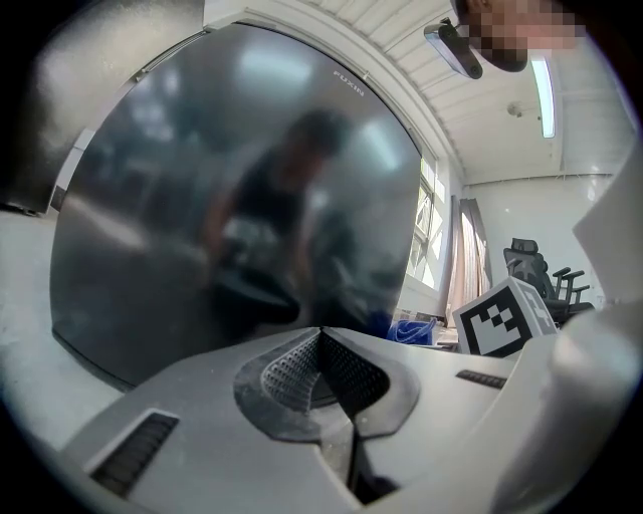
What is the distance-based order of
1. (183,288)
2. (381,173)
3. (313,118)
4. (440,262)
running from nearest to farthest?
(183,288) → (313,118) → (381,173) → (440,262)

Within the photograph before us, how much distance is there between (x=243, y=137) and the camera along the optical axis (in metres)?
0.096

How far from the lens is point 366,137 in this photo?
0.521 feet

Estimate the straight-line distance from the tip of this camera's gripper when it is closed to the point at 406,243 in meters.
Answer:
0.177

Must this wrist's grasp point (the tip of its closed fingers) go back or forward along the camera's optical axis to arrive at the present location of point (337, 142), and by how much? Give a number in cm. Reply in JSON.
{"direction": "forward", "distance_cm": 2.8}

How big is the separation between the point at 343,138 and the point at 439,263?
7.202 feet

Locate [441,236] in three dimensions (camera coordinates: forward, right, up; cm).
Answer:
(174.9, 166.3, 24.9)

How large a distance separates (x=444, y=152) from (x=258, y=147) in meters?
3.214

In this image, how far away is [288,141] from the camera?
0.114m

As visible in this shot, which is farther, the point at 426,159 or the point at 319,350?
the point at 426,159

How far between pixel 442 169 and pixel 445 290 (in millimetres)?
1955

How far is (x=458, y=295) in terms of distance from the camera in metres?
1.535

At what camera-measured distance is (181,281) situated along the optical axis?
3.22 inches

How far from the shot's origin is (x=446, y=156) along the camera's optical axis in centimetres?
188.0

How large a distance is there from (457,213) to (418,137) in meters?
1.270

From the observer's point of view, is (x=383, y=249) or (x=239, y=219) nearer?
(x=239, y=219)

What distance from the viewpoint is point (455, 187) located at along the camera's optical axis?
74.37 inches

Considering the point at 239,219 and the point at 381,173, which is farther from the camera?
the point at 381,173

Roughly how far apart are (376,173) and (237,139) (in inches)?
6.13

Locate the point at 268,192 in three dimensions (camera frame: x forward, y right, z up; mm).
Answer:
(110, -40, 49)

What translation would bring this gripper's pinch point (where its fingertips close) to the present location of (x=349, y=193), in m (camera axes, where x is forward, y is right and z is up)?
(0.040, 0.022, 0.117)

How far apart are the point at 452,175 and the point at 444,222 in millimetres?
997

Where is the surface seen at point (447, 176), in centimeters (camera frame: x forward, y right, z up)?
(183.8, 203.3, 125.3)

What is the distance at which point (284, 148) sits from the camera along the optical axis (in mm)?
113

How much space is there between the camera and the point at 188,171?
7.8 cm

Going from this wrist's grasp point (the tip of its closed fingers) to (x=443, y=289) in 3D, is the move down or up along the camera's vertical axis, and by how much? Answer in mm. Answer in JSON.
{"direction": "down", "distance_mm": 403}

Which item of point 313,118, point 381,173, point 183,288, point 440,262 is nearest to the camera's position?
point 183,288
